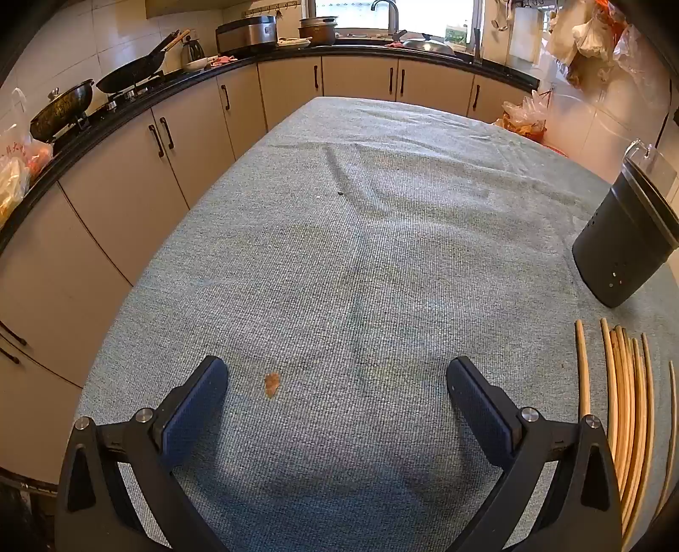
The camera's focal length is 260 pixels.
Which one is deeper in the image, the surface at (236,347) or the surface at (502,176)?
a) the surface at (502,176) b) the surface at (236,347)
a) the surface at (502,176)
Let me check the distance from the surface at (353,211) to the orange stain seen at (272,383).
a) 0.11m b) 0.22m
a) 0.11m
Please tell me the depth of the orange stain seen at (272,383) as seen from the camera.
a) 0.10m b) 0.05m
a) 0.10m
